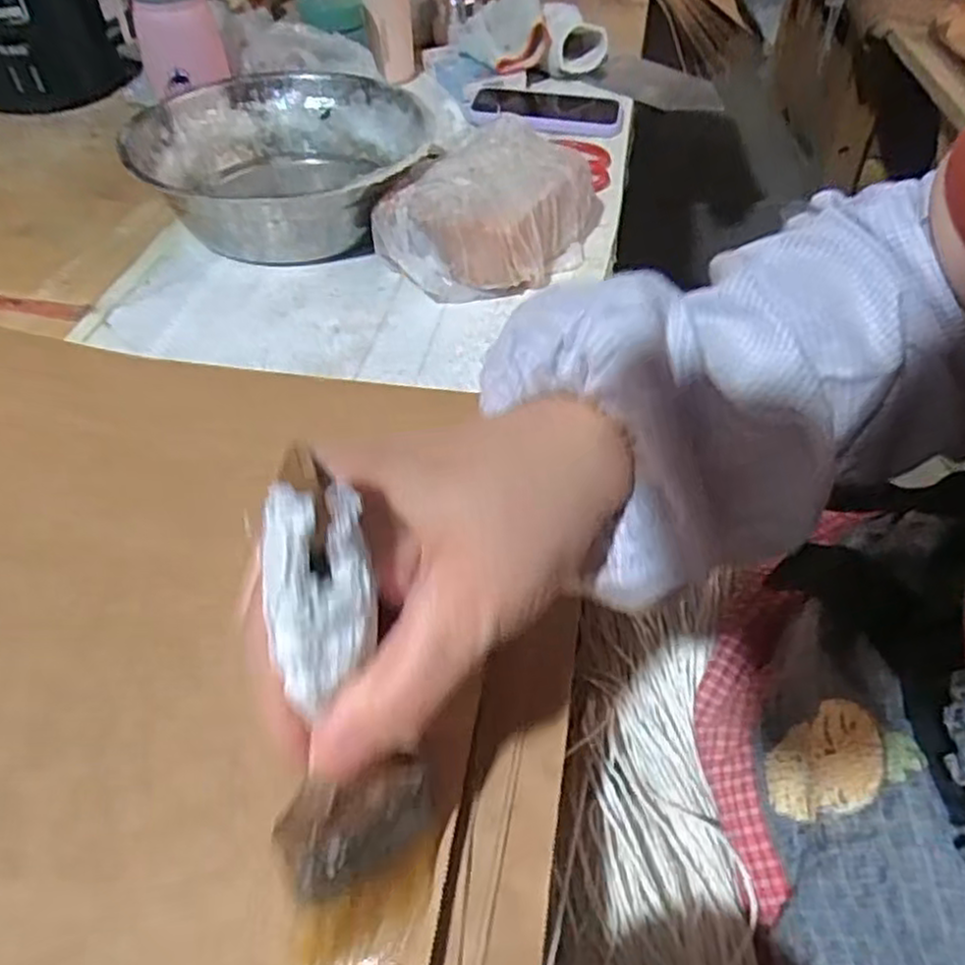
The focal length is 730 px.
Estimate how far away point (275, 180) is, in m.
0.547
